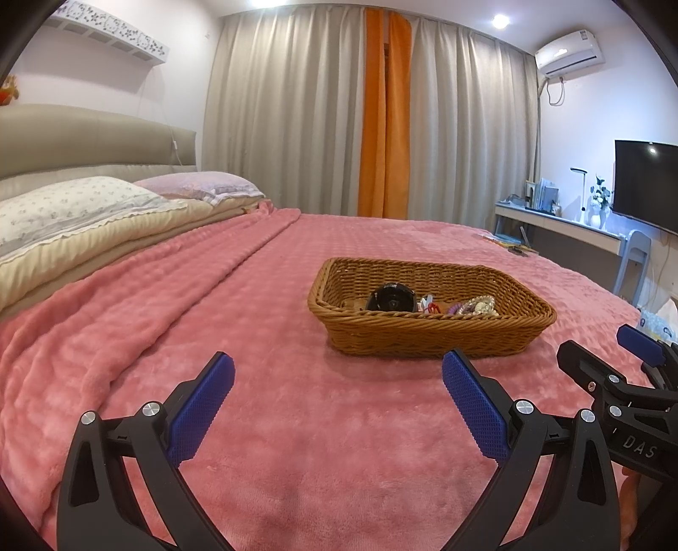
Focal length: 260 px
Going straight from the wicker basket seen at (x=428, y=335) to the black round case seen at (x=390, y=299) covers 7.2cm.
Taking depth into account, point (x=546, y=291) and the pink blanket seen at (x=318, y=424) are 57.9cm apart.
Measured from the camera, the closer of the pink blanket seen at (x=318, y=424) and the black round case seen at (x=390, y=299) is the pink blanket.
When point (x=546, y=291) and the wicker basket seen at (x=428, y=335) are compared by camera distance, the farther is point (x=546, y=291).
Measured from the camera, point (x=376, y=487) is 12.5cm away.
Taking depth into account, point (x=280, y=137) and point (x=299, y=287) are 186.8cm apart.
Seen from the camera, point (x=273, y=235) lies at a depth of 80.3cm.
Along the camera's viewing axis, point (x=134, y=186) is 50.2cm out.
